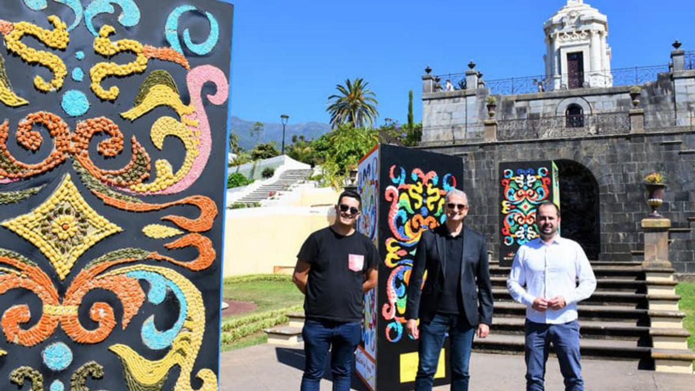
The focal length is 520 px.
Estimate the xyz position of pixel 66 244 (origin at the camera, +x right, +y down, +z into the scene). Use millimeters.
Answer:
(-1518, 266, 2805)

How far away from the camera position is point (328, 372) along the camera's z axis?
5.79 meters

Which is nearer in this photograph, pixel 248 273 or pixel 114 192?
pixel 114 192

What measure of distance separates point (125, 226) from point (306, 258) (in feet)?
3.80

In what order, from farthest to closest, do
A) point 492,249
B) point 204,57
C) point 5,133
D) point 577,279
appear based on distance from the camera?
point 492,249, point 577,279, point 204,57, point 5,133

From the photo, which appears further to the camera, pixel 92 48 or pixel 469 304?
pixel 469 304

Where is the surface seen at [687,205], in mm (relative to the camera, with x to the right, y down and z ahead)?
(10127, 311, 15484)

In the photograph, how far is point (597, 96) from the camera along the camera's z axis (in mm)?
21281

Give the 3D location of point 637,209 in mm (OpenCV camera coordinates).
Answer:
(8912, 444, 15938)

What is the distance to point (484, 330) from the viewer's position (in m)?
3.57

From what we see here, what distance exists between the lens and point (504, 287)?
9.08 m

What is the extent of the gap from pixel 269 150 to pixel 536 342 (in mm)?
42694

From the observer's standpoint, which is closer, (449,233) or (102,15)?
(102,15)

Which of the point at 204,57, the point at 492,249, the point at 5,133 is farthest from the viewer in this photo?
the point at 492,249

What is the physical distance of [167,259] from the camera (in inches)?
119

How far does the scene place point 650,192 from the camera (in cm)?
877

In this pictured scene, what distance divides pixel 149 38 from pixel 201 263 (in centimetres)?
136

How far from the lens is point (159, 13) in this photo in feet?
10.1

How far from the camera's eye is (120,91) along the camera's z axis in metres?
2.97

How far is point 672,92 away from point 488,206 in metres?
9.68

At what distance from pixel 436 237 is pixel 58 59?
2.65 meters

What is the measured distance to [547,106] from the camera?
858 inches

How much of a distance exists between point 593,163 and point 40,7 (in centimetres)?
1685
